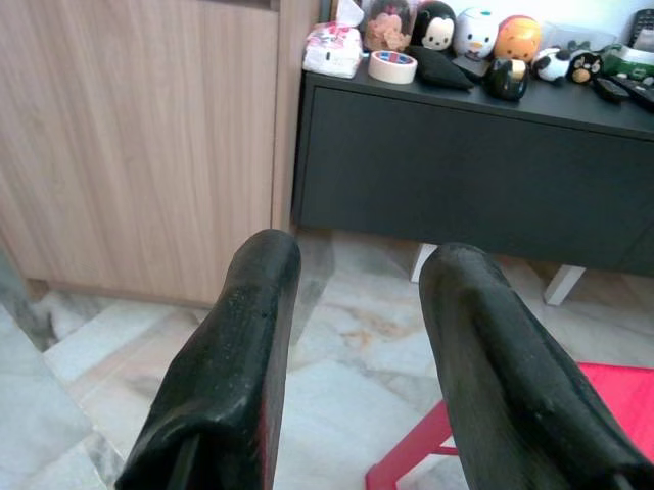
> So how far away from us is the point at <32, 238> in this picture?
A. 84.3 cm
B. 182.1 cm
A.
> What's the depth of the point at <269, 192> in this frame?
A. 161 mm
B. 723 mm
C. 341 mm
B.
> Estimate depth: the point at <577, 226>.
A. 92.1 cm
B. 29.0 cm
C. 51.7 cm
A.
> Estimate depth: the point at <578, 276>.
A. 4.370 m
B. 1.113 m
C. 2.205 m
B.
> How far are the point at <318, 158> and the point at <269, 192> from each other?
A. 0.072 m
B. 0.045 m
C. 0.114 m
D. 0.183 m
D.
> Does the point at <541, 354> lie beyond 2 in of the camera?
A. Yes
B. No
A.
